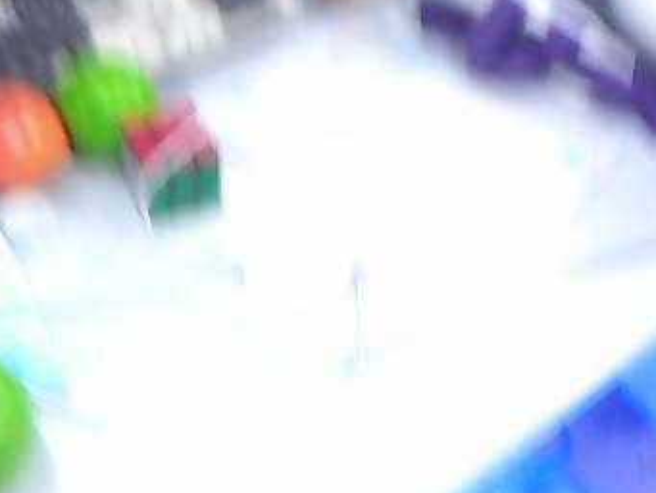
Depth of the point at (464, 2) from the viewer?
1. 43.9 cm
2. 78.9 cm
2
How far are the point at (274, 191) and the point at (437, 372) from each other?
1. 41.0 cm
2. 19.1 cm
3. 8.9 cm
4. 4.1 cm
2
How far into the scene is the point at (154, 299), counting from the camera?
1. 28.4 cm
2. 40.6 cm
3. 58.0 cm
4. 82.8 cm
3
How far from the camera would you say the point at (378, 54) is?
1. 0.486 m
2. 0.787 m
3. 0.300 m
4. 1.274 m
2
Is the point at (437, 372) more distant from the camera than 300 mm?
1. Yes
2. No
1
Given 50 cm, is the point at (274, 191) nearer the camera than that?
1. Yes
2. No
2
